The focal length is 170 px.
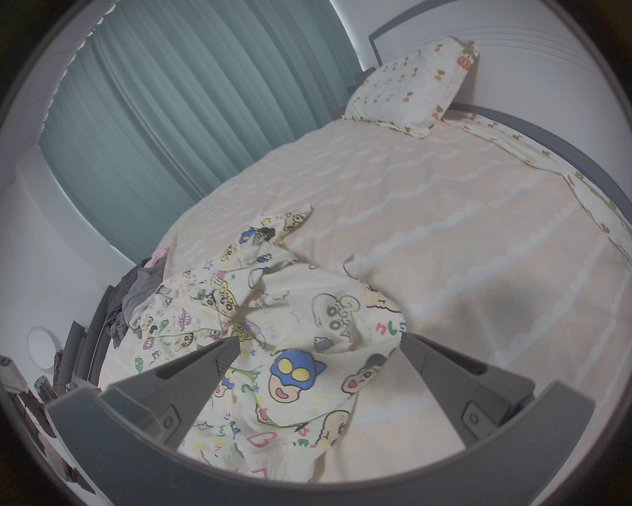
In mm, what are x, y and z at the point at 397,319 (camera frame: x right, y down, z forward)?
(62, 50, 117)

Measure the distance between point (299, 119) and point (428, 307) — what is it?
59.29 inches

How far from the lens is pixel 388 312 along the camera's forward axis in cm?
12.1

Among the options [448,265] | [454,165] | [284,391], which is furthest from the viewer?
[454,165]

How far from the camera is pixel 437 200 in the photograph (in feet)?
0.666

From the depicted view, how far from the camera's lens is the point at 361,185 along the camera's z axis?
11.90 inches

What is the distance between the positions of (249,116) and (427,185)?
1.415 meters

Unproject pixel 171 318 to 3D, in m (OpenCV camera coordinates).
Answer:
(-0.310, 0.140, 0.287)

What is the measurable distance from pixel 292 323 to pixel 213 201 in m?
0.970

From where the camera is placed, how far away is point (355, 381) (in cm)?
11.1

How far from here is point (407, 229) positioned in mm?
198

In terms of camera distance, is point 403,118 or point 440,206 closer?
point 440,206

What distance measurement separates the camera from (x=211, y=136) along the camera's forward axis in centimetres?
106.4

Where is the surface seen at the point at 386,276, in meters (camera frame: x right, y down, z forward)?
(0.077, 0.025, 0.176)

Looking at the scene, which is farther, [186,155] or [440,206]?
[186,155]

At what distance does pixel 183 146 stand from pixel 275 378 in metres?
1.713

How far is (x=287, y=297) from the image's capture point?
0.153 metres

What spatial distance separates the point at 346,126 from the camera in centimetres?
66.4

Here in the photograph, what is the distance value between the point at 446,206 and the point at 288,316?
9.80 inches

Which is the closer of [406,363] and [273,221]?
[406,363]

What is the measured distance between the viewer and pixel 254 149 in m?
1.221

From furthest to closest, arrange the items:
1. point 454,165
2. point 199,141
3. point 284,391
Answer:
point 199,141, point 454,165, point 284,391

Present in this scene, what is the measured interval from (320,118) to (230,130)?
728 mm
